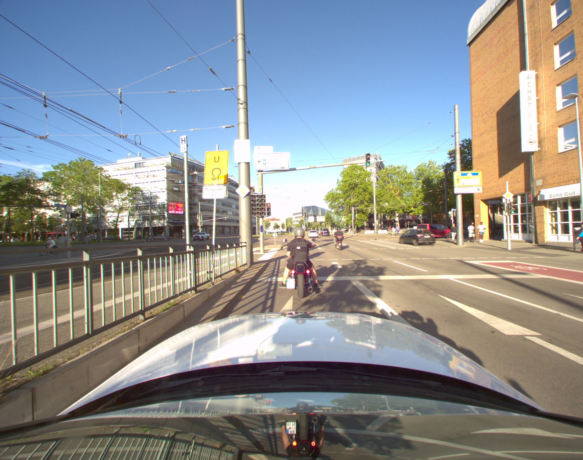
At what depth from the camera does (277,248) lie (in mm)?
17254

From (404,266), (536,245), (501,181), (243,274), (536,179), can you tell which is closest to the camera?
(243,274)

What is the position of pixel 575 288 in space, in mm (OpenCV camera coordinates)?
(6923, 1456, 5393)

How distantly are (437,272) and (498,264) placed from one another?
12.3ft

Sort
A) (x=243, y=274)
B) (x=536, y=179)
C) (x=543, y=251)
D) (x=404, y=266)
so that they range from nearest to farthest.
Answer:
(x=243, y=274)
(x=404, y=266)
(x=543, y=251)
(x=536, y=179)

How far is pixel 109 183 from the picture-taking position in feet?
167

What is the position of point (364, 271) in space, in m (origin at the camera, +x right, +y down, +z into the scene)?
(2.45, 1.52, 7.77)

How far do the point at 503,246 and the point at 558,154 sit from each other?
22.3ft

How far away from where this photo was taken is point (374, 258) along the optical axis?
36.8ft

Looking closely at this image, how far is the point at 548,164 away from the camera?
49.5ft

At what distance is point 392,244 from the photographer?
797 inches

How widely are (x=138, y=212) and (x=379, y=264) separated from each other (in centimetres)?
7814

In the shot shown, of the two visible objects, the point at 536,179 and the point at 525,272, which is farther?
the point at 536,179

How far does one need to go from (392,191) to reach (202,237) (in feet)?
159

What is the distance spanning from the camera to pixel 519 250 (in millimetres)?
13319

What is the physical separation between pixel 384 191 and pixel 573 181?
159 ft

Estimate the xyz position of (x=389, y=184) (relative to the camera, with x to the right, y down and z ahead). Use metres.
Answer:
(26.92, -12.58, 62.84)

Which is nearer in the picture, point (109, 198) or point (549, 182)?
point (549, 182)

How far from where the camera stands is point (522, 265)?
8676mm

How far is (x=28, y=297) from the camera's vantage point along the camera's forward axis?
13.5 ft

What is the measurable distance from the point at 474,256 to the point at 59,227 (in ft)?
369

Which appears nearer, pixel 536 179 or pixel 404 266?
pixel 404 266

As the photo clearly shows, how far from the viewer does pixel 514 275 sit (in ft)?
22.6
